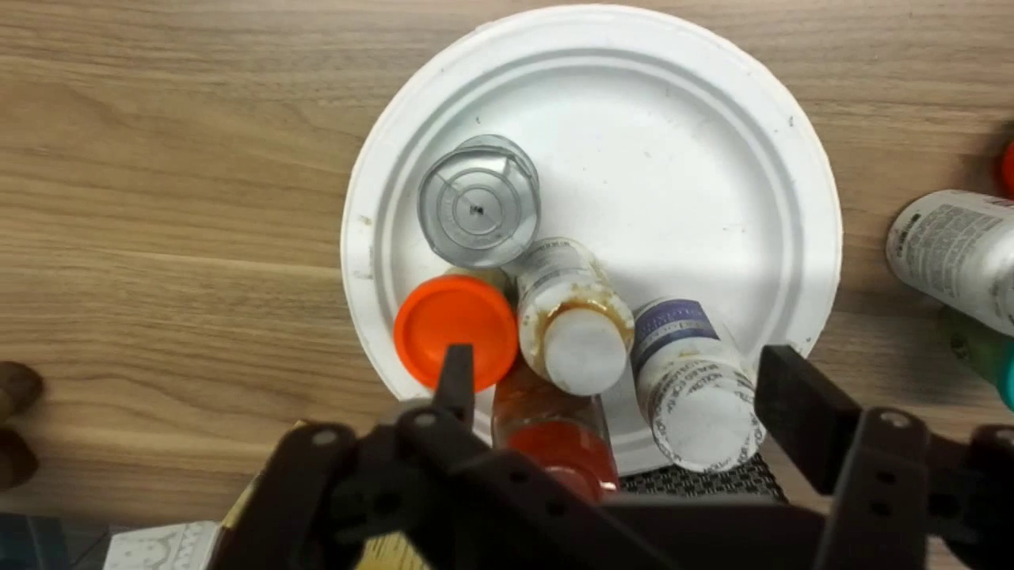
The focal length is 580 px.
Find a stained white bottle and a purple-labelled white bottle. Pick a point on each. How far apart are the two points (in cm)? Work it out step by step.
Stained white bottle: at (585, 349), depth ≈ 18.8 cm
Purple-labelled white bottle: at (701, 412), depth ≈ 20.5 cm
Gap across the image ≈ 4.9 cm
Depth gap = 20.5 - 18.8 = 1.7 cm
Distance = √(gap across the image² + depth gap²) = √(4.9² + 1.7²) = 5.2 cm
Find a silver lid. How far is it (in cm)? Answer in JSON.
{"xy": [480, 207], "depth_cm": 20.6}
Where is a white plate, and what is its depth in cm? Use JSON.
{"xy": [696, 182], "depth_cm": 26.1}
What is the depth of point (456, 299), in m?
0.230
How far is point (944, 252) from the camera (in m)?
0.227
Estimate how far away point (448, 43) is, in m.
0.251
